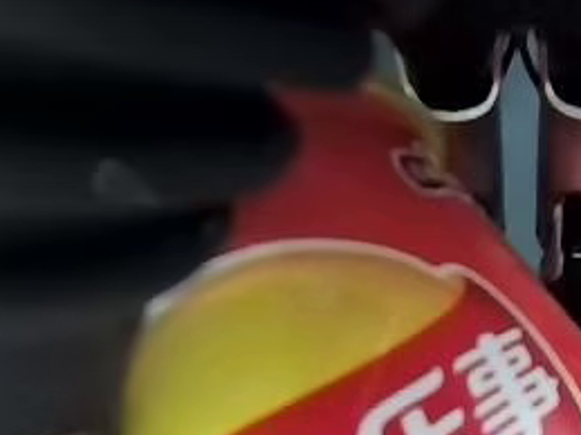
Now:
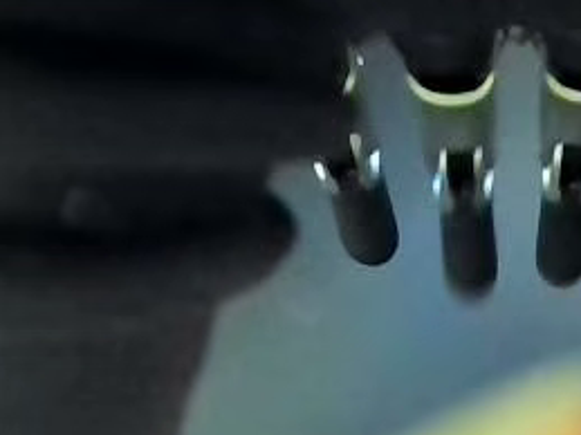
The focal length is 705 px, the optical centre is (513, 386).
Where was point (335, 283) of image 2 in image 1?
hidden
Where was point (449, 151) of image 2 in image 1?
on the gripper
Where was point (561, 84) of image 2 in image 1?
on the gripper
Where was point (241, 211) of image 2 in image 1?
on the gripper
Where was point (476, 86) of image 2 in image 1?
on the gripper
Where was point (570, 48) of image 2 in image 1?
on the gripper
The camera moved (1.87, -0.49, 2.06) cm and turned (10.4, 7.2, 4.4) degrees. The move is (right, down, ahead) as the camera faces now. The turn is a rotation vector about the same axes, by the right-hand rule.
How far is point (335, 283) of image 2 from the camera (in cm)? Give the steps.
Match in image 1: hidden, so can't triangulate
Depth ~ 31.6 cm
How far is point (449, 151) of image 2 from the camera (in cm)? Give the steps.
Match in image 1: it moves with the camera, so can't triangulate
Depth ~ 12.1 cm
